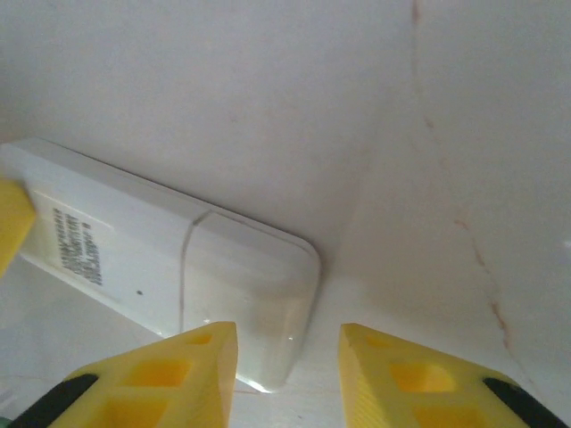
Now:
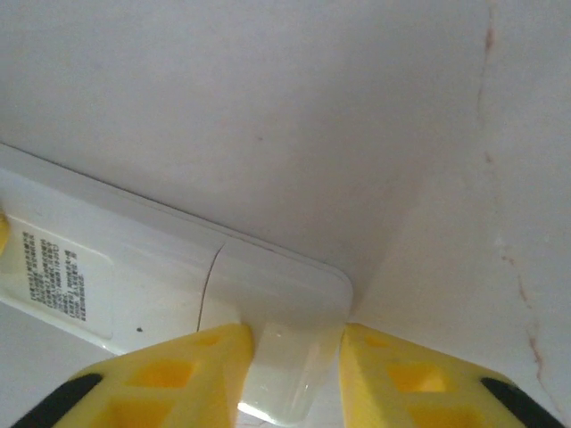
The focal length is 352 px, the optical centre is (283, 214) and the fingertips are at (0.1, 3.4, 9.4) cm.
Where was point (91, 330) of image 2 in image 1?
[106, 293]
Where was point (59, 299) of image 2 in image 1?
[82, 266]
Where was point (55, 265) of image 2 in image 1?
[77, 236]
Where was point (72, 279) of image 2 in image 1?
[89, 248]
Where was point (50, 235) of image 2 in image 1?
[71, 210]
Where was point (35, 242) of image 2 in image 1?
[62, 216]
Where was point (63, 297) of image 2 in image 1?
[84, 264]
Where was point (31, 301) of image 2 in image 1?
[63, 268]
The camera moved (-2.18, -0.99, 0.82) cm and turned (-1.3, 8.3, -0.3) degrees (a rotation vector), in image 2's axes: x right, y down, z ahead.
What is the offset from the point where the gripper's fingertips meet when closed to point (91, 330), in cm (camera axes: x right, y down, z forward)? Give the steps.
Same point in image 1: (106, 293)
Lens distortion: small
Corrected for the turn = (106, 293) rotated by (1.3, -8.3, 0.3) degrees = (37, 290)
Disparity in x = 37 - 91 = -54 px
Pixels from centre = 37 - 283 = -246 px
Depth = (focal length * move right - pixels from centre * move ahead) / disparity = (352 * (-2.18) - (-246) * 0.82) / (-54) = (-767.36 - (-201.72)) / (-54) = -565.64 / (-54) = 10.5 cm
Right of the camera = (x - centre x) * depth / focal length = (91 - 283) * 10.5 / 352 = -5.7 cm
Down from the camera = (y - centre y) * depth / focal length = (330 - 214) * 10.5 / 352 = 3.5 cm
From the fingertips = (right, down, depth) - fingertips = (-5.7, 3.5, 10.5) - (0.1, 3.4, 9.4) = (-5.8, 0.1, 1.1) cm
If I closed now, would that point be between the fingertips? no
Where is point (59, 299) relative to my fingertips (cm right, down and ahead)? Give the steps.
Same point in image 1: (82, 266)
Lens distortion: small
Corrected for the turn = (82, 266) rotated by (1.3, -8.3, 0.3) degrees = (8, 261)
Disparity in x = 8 - 59 = -51 px
Pixels from centre = 8 - 283 = -275 px
Depth = (focal length * move right - pixels from centre * move ahead) / disparity = (352 * (-2.18) - (-275) * 0.82) / (-51) = (-767.36 - (-225.5)) / (-51) = -541.86 / (-51) = 10.6 cm
Right of the camera: about -6.9 cm
Down from the camera: about 2.6 cm
From the fingertips = (right, down, depth) - fingertips = (-6.9, 2.6, 10.6) - (0.1, 3.4, 9.4) = (-7.0, -0.8, 1.2) cm
If I closed now, would that point be between the fingertips? no
